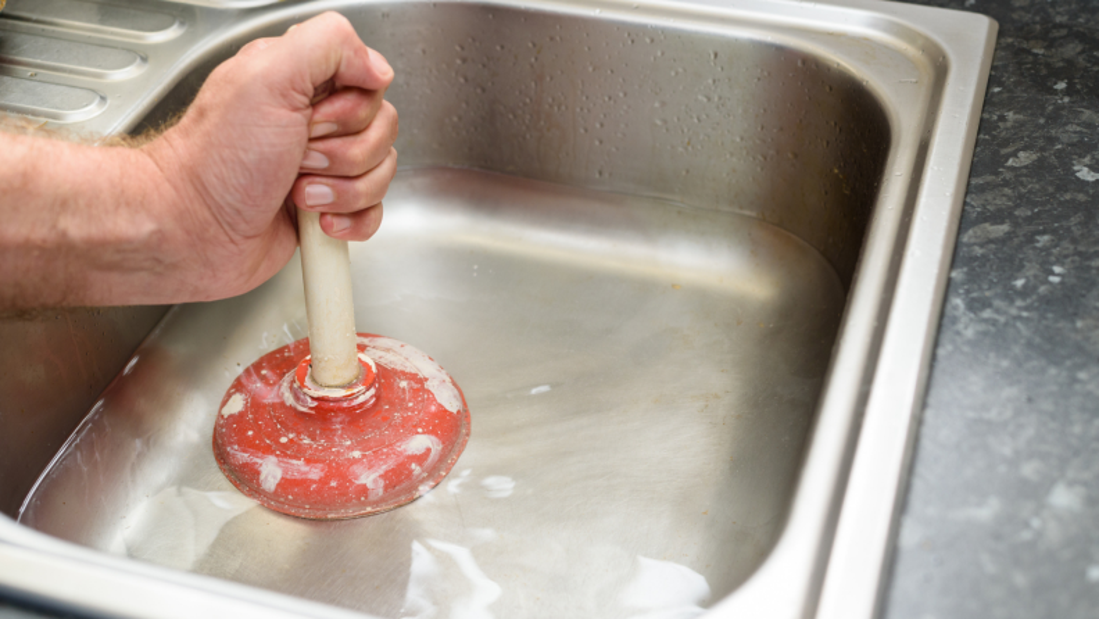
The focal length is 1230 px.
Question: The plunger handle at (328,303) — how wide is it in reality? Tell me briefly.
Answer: Probably around 2.4 centimetres.

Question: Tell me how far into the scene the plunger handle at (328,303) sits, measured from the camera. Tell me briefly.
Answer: 61.4 centimetres.

